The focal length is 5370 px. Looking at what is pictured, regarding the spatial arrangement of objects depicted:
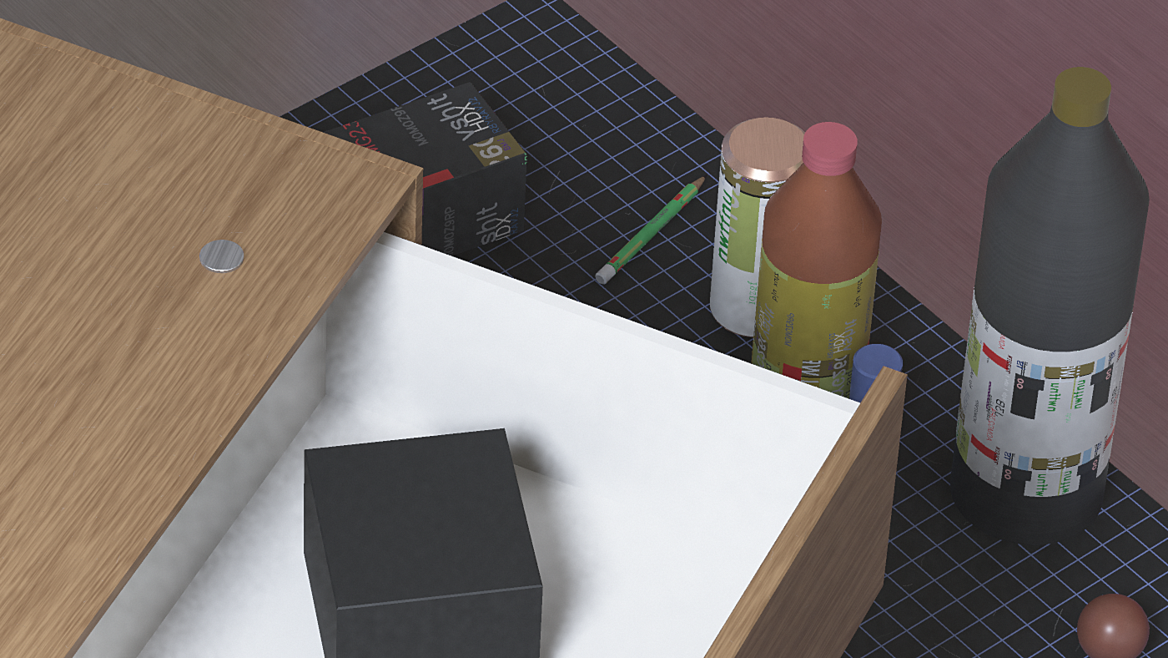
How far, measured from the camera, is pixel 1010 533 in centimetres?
303.3

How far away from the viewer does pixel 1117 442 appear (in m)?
4.311

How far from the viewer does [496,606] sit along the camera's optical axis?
246.7 centimetres

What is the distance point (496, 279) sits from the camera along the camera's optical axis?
8.341 feet

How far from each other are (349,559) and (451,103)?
754 millimetres

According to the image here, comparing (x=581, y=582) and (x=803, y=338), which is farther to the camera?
(x=803, y=338)

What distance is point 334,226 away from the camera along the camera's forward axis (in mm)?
2510

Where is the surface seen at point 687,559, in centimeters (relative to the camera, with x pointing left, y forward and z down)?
(-5.0, 257.7, 11.1)

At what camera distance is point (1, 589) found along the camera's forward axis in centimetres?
234.2

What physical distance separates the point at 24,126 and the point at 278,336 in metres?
0.185

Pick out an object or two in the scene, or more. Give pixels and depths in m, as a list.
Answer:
- bottle [1049,322]: 2.913 m
- coin [221,256]: 2.490 m

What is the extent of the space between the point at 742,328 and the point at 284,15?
1.564 m

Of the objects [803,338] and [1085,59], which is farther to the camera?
[1085,59]

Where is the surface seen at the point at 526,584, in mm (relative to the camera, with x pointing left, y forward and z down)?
(27, 2462, 117)

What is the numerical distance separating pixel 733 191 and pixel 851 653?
0.281m

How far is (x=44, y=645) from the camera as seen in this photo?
2319mm

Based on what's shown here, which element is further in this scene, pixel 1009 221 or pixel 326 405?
pixel 1009 221

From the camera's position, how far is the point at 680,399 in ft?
8.314
